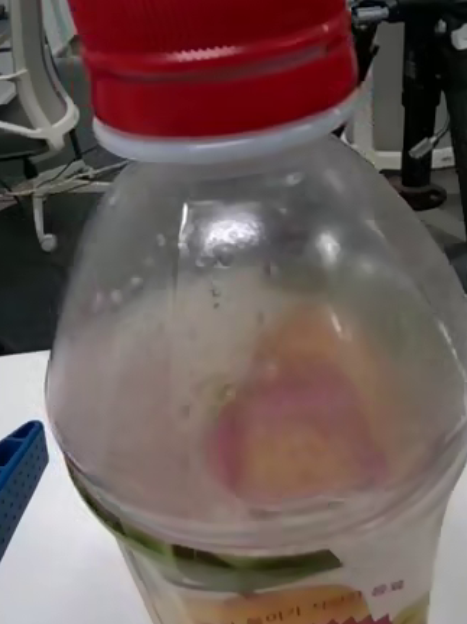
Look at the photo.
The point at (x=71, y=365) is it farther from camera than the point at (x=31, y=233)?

nope

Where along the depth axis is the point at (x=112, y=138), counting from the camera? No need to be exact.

6 cm

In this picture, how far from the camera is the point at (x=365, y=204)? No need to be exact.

7 cm

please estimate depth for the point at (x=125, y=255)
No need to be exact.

7 cm

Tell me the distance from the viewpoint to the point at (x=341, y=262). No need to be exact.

7 cm

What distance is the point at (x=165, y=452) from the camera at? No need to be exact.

7 cm

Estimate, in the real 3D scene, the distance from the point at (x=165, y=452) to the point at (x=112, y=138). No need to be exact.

4 cm

